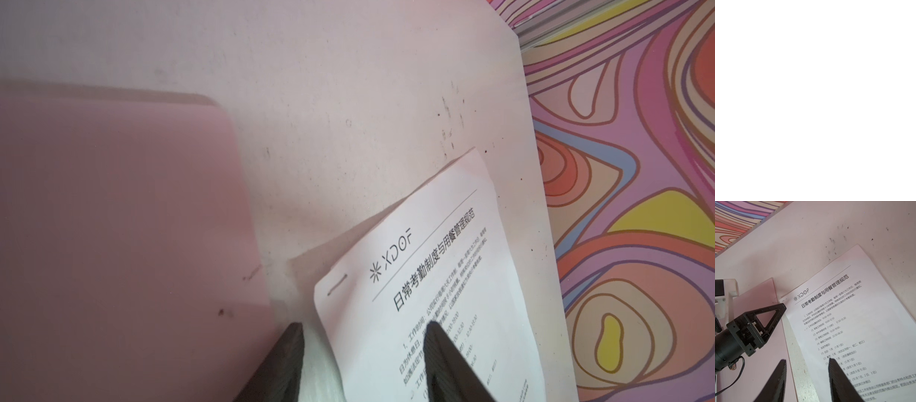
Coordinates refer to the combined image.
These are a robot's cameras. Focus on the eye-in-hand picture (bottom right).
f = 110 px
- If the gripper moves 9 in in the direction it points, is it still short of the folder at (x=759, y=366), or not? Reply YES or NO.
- NO.
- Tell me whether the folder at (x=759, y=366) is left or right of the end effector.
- Left for the folder at (x=759, y=366).
